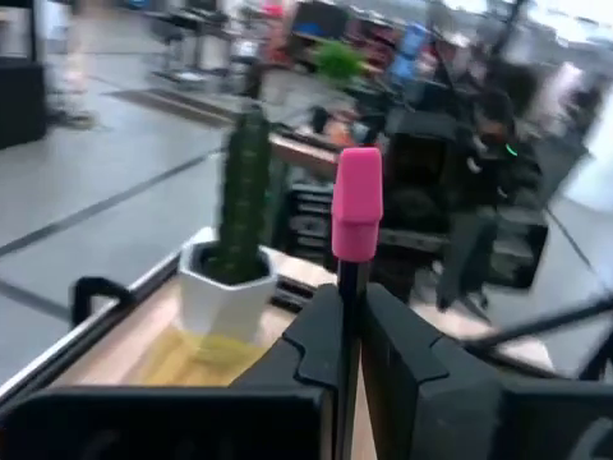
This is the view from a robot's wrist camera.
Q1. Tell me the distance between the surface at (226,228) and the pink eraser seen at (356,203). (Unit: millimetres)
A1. 473 mm

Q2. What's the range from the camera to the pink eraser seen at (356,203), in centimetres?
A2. 9.2 cm

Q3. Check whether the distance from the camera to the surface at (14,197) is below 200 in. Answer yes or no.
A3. yes

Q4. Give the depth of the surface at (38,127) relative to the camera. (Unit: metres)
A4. 3.262 m

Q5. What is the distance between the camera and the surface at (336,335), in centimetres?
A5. 7.5 cm

